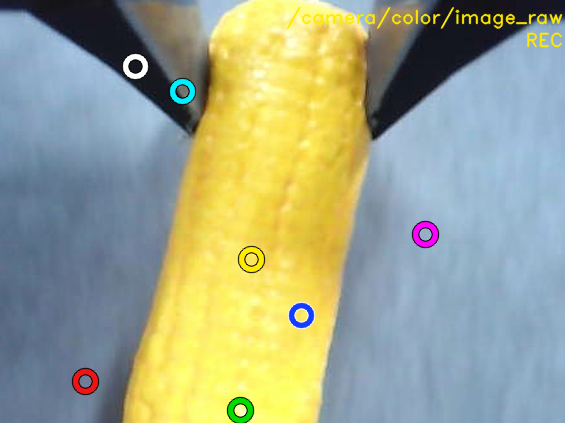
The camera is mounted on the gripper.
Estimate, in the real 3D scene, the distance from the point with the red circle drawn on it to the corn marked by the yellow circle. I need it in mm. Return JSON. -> {"answer_mm": 59}
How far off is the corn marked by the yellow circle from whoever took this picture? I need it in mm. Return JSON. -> {"answer_mm": 111}
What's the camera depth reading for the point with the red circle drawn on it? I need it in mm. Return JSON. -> {"answer_mm": 138}
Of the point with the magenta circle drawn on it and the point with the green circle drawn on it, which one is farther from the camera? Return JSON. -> {"answer": "point with the magenta circle drawn on it"}
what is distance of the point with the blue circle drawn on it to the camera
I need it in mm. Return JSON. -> {"answer_mm": 112}
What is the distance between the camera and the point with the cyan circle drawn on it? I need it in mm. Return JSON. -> {"answer_mm": 111}
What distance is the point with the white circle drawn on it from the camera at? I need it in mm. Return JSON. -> {"answer_mm": 101}
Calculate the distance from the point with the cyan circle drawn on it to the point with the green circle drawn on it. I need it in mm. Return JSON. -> {"answer_mm": 61}
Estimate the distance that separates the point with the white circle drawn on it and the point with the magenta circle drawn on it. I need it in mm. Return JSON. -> {"answer_mm": 91}
